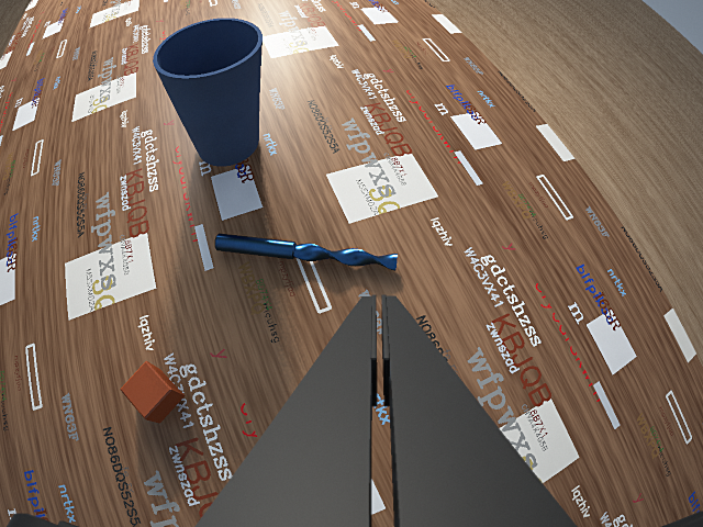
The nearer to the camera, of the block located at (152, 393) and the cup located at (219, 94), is the block.
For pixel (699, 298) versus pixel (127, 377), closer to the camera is pixel (127, 377).
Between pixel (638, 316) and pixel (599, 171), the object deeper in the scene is pixel (599, 171).
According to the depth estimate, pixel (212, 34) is 26.5 cm from the camera.
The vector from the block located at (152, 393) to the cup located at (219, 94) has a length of 19.2 cm.
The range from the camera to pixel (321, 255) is 27.6 cm.
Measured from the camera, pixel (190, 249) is 28.1 cm away.
